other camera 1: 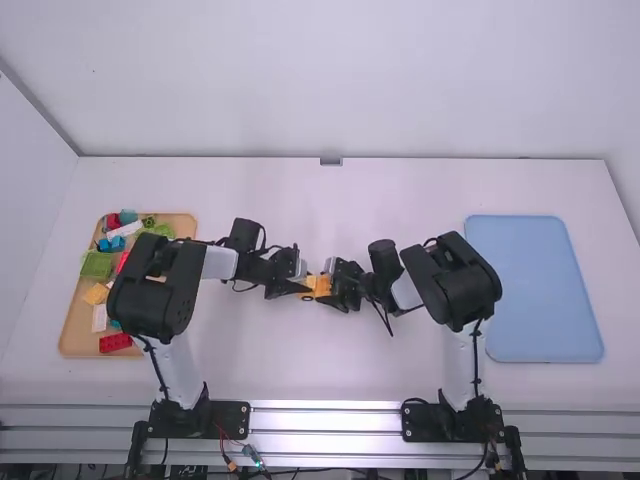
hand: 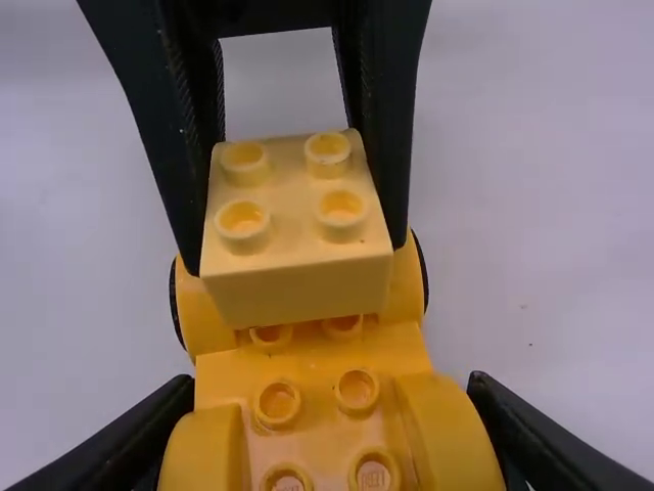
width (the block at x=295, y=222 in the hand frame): 0.03 metres.
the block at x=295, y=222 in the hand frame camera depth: 0.07 metres.
